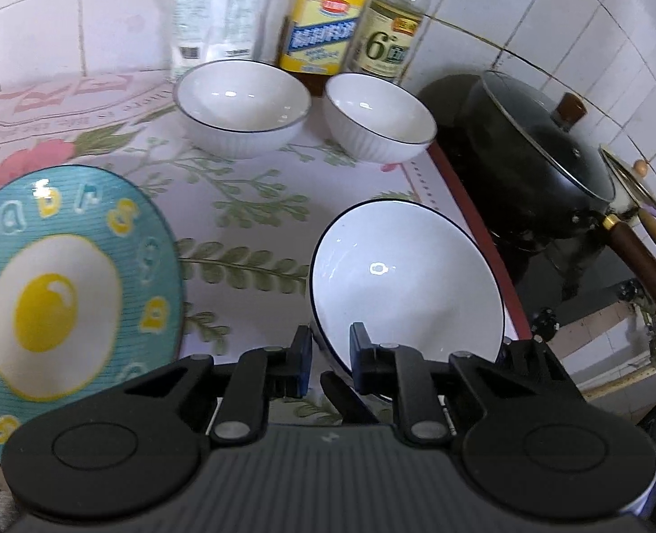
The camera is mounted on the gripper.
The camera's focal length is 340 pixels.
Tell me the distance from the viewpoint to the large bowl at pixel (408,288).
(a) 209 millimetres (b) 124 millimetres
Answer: a
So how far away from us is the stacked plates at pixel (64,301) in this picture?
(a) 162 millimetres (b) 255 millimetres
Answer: a
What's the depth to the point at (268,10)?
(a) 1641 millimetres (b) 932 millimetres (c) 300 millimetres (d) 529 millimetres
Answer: c
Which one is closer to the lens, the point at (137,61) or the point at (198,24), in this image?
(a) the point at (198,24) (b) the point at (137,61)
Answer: a
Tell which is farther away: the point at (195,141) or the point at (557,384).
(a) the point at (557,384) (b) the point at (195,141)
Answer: b
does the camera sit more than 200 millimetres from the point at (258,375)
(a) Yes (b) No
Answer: b
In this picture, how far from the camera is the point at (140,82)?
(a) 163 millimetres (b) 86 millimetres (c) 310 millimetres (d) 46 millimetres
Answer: c
